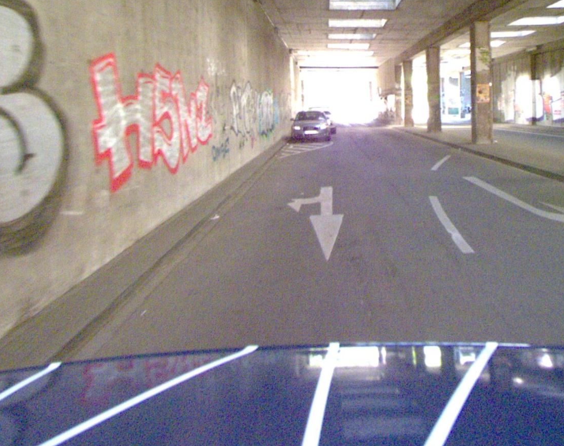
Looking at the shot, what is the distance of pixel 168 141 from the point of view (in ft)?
21.3

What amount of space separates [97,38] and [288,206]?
4444 millimetres

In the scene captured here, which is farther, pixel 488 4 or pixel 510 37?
pixel 510 37

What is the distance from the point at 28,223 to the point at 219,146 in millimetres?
5946

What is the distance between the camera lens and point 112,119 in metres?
4.85

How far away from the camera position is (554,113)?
25.1 metres

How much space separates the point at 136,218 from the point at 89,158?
1.25m

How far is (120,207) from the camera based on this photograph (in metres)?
5.16

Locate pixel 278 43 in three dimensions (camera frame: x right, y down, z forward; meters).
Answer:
(-0.20, -7.92, 19.73)

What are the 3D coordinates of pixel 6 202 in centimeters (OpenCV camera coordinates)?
(-182, -17, 341)

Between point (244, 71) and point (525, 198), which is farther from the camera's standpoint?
point (244, 71)

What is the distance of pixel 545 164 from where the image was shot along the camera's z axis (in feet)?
34.3

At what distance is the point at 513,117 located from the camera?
102 ft

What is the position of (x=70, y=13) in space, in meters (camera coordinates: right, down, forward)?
(-1.78, -1.76, 3.86)

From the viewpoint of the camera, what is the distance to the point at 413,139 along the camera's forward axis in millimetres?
19740

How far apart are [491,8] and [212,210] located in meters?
10.3

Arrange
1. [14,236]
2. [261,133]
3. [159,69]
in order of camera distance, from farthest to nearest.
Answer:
[261,133] → [159,69] → [14,236]

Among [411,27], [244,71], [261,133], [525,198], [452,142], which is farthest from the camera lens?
[411,27]

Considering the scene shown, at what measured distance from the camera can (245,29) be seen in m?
11.9

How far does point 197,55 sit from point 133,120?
2938 mm

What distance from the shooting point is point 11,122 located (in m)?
3.35

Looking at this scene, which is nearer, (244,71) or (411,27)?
(244,71)

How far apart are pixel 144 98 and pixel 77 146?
1544 millimetres
